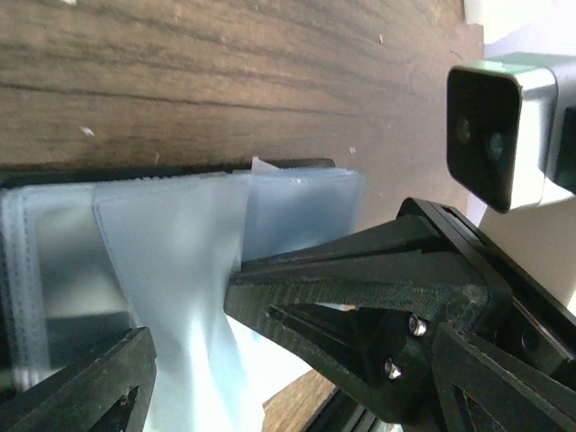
What's nearer the camera in this picture, point [267, 412] or point [422, 353]? point [422, 353]
How far away from the viewer does point [26, 290] sit? 7.5 centimeters
Quick one: depth of point [385, 350]? 12.6 centimeters
Give me the range from the camera to point [315, 115]. 17.2 centimeters
distance from camera to point [76, 67]? 8.3 centimeters
